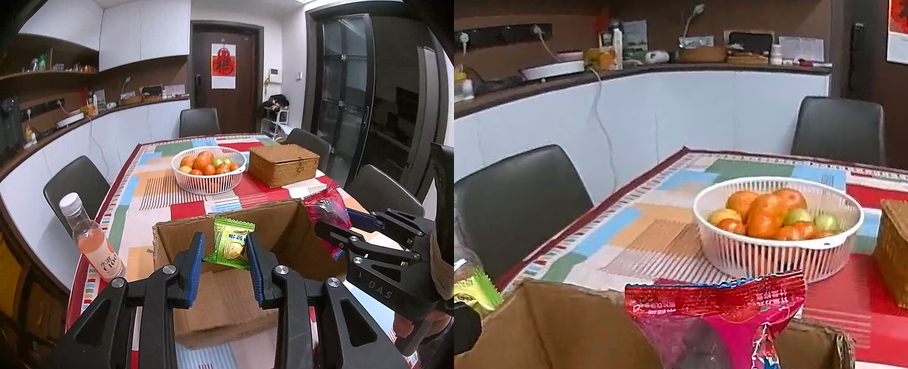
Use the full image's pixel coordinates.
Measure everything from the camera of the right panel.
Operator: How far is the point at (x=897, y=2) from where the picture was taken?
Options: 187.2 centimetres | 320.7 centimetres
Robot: 187.2 centimetres
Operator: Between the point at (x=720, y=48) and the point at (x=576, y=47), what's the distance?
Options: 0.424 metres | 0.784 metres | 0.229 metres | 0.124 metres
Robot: 0.784 metres
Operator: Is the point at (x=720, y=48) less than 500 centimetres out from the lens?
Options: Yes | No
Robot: Yes
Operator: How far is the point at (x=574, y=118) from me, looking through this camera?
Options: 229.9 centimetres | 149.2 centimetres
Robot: 149.2 centimetres
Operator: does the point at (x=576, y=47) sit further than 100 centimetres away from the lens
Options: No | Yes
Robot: Yes
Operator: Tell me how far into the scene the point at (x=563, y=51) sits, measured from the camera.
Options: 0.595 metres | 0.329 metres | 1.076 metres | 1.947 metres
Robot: 1.947 metres
